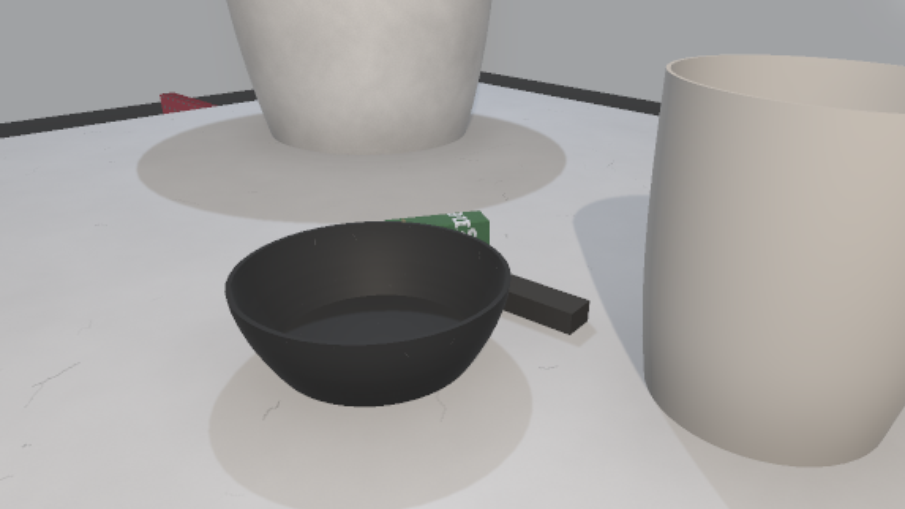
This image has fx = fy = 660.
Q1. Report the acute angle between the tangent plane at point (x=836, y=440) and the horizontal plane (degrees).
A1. 81 degrees.

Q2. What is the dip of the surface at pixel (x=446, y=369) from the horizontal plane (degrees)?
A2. 65 degrees.

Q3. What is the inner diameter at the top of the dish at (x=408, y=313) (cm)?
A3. 9.9 centimetres.

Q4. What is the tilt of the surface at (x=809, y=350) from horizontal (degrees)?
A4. 85 degrees.

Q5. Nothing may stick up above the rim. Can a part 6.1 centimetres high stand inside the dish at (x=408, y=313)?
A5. No.

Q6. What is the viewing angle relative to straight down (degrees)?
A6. 66 degrees.

